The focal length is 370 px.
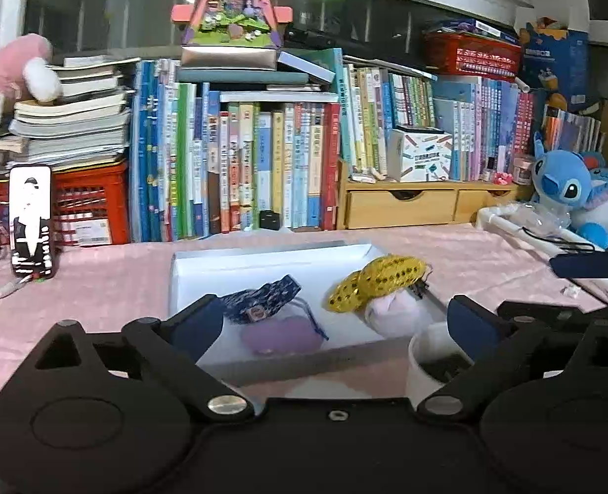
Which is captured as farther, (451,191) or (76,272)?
(451,191)

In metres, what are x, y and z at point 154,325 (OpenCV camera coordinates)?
(-0.042, 0.023, 0.097)

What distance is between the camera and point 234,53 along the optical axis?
54.1 centimetres

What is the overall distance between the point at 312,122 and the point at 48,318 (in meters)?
0.515

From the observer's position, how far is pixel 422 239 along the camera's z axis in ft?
2.126

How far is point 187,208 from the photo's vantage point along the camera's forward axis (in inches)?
23.85

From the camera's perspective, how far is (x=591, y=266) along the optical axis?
0.646 ft

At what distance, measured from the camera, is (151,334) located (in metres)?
0.089

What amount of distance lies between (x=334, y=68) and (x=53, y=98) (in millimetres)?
474

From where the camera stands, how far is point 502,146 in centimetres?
74.0

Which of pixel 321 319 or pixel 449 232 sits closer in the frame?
pixel 321 319

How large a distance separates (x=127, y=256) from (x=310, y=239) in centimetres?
30.7

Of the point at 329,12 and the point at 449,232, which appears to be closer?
the point at 449,232

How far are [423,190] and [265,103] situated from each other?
13.32 inches

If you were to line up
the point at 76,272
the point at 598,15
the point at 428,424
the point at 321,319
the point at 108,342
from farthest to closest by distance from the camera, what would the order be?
the point at 598,15 > the point at 76,272 > the point at 321,319 > the point at 108,342 > the point at 428,424

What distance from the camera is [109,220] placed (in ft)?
1.729

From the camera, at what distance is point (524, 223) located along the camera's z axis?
61.6 cm

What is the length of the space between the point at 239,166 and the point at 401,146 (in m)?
0.297

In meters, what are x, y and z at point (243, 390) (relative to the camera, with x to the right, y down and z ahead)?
(-0.057, 0.131, 0.317)

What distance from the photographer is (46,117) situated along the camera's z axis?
0.425 metres

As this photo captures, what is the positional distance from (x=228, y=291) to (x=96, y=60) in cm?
41.3

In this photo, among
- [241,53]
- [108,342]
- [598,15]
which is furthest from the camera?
[598,15]

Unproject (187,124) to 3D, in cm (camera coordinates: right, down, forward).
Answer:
(-19.0, -19.0, 54.7)
